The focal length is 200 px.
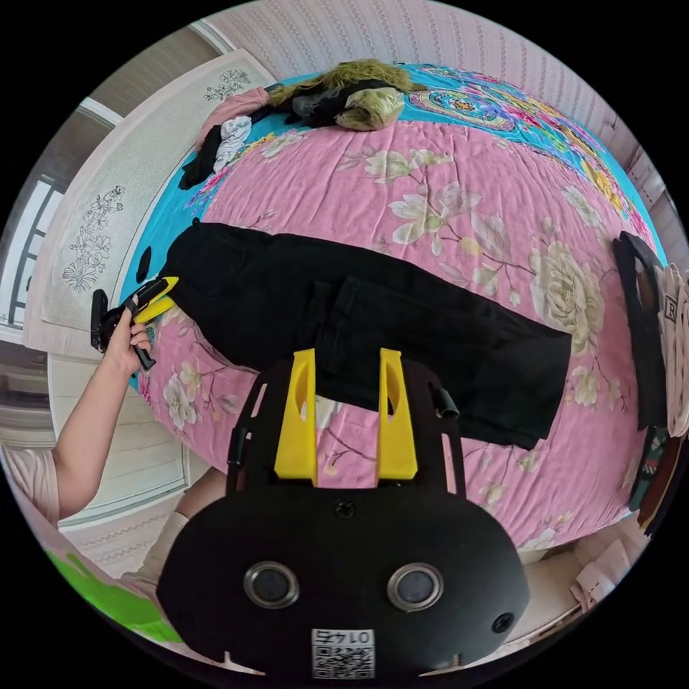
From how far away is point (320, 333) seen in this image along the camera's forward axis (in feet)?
0.833

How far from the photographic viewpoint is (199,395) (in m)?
0.315

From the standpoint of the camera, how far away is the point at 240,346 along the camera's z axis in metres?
0.289

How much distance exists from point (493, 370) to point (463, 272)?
0.137m

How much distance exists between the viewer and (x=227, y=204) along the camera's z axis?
36.8cm

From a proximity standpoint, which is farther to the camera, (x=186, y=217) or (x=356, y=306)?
(x=186, y=217)

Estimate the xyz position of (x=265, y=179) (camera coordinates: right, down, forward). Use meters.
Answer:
(-0.174, -0.390, 0.341)

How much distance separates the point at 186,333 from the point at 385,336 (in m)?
0.378

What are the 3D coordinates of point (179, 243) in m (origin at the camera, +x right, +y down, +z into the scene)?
(-0.360, -0.236, 0.322)

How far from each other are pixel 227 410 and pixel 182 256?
33.3 centimetres

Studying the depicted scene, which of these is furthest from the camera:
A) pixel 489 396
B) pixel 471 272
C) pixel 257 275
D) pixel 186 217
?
pixel 186 217

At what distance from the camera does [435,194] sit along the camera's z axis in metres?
0.249

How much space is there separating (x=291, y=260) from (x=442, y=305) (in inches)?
8.50

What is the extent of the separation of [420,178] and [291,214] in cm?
23.7

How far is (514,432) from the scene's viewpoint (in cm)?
18.5

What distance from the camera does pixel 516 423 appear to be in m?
0.184

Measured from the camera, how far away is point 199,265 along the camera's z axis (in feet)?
1.021

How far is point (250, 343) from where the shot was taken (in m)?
0.283

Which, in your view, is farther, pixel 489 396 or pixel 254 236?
pixel 254 236

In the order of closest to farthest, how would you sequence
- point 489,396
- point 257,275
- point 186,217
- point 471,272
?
point 489,396, point 471,272, point 257,275, point 186,217

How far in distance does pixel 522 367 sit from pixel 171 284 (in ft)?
1.981

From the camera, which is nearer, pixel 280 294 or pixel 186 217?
pixel 280 294

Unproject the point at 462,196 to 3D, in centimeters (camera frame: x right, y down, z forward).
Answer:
(19.7, -25.1, 23.6)
